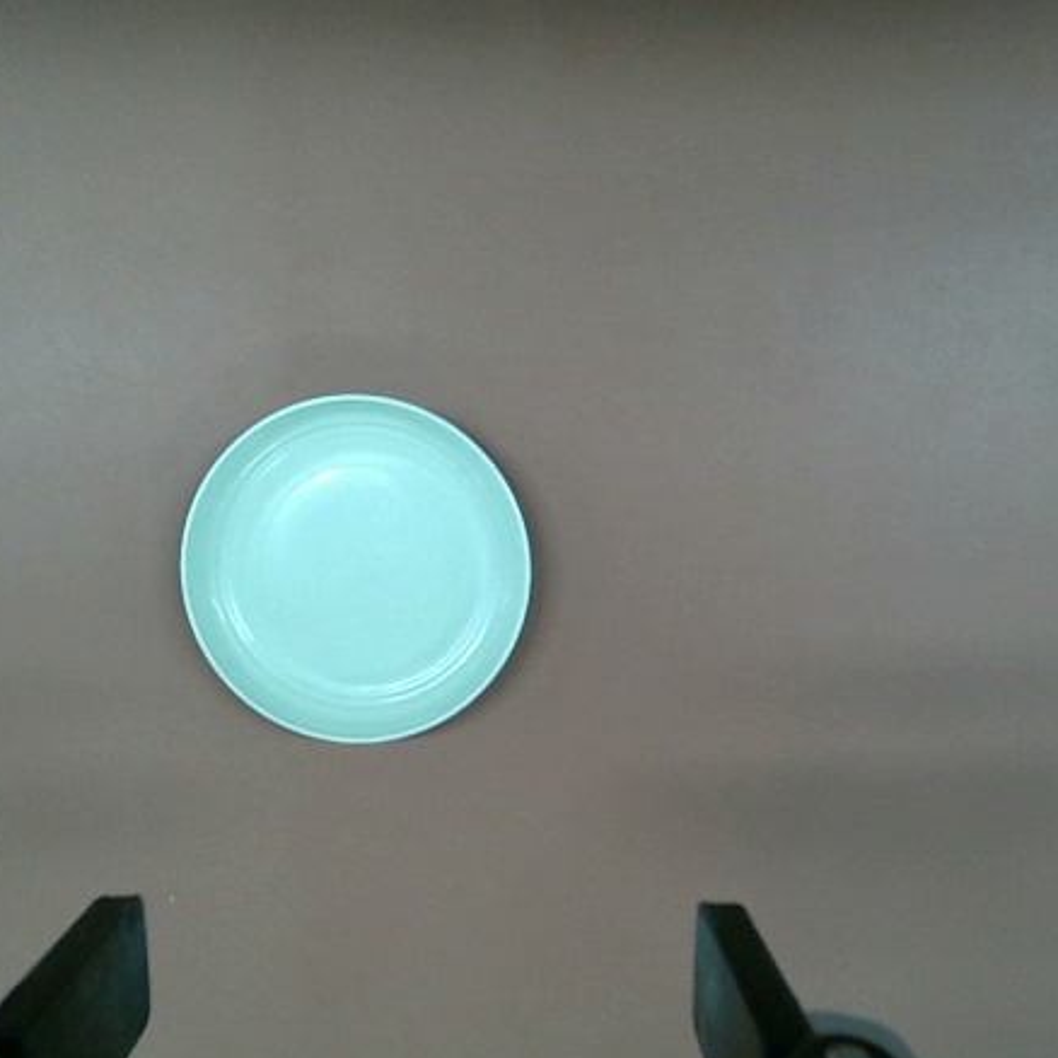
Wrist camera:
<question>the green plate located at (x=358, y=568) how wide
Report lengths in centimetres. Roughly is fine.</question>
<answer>Close to 20 centimetres.</answer>
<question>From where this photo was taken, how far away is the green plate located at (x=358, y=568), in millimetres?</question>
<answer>Depth: 547 millimetres.</answer>
